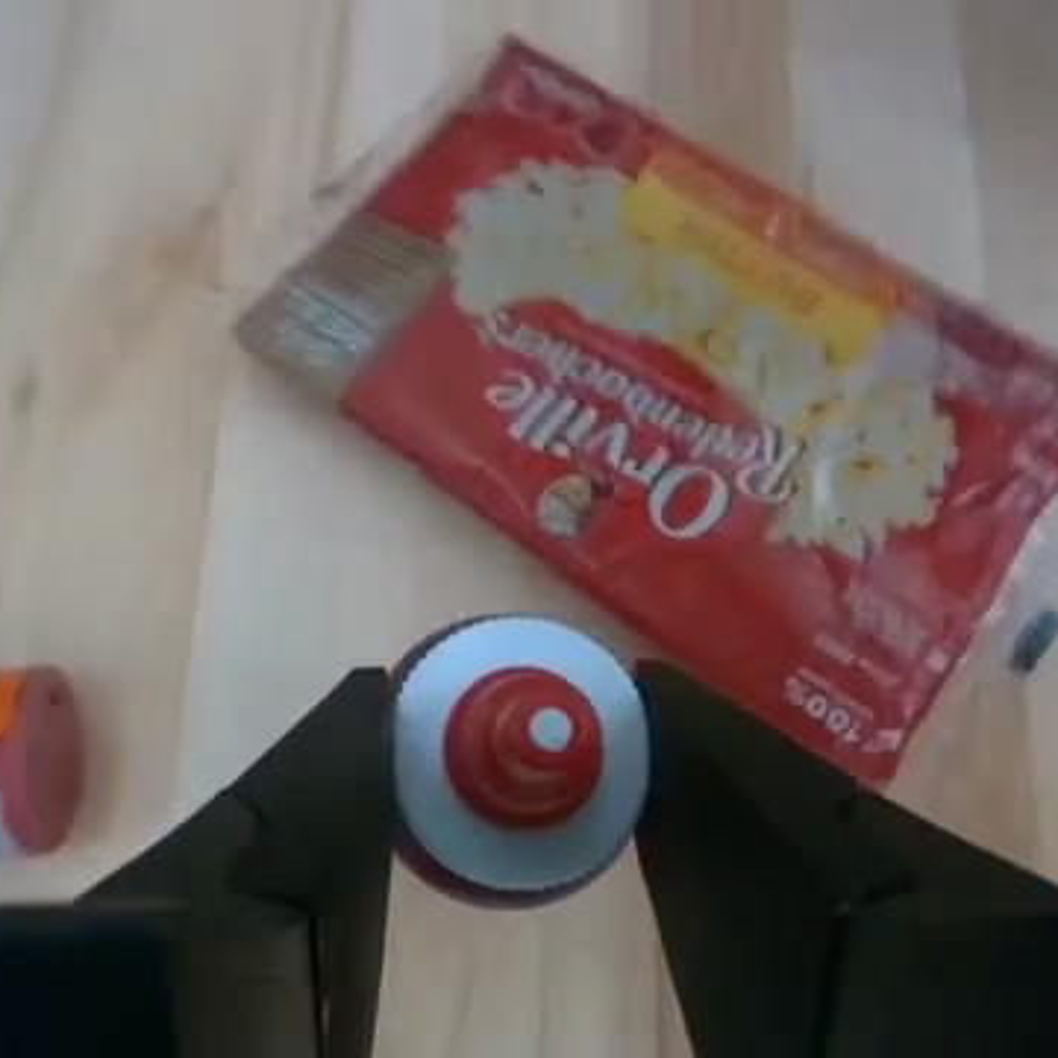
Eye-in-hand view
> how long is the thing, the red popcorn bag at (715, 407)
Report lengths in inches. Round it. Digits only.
7
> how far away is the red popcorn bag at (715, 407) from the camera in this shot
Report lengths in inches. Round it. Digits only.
8
